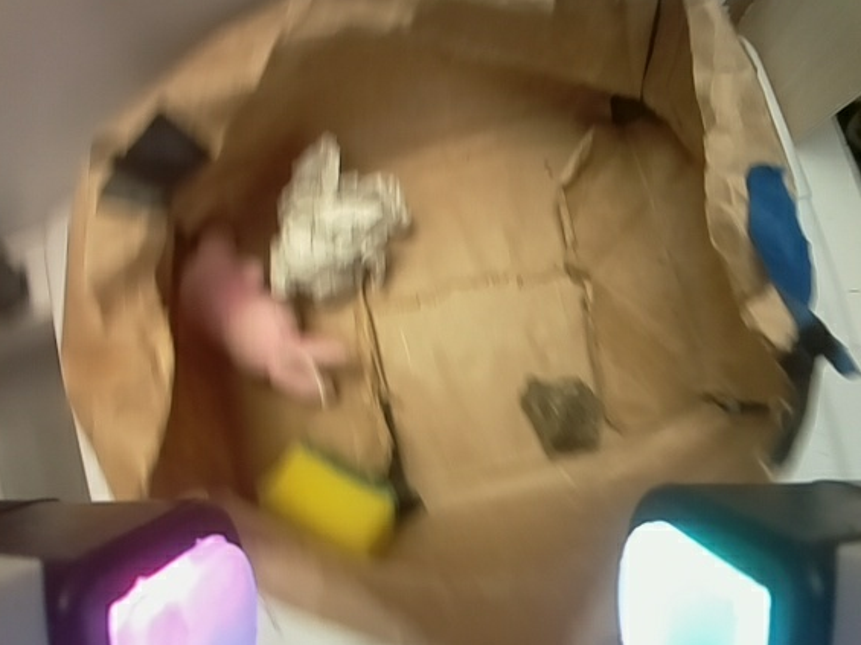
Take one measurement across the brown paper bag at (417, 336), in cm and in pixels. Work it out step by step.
Real size ≈ 22.4 cm
Endpoints: (64, 336), (790, 336)
Size in the image = 790 - 64 = 726 px
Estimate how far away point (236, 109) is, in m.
0.177
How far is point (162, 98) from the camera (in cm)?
16.7
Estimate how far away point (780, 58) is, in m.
0.243
